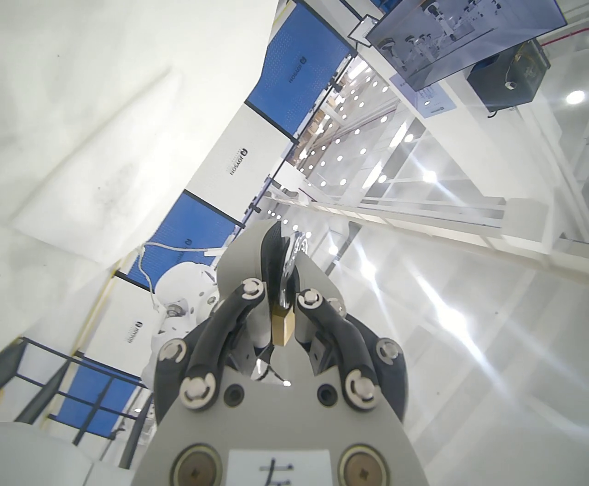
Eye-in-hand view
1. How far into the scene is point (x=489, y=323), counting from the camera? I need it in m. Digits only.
4.72
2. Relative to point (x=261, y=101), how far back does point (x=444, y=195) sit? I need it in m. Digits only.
2.81
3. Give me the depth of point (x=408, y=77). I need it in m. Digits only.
2.26
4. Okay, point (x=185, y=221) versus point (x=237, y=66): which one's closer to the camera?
point (x=237, y=66)
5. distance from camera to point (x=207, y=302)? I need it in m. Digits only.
0.30
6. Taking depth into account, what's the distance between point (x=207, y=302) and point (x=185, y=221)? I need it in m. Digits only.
3.20
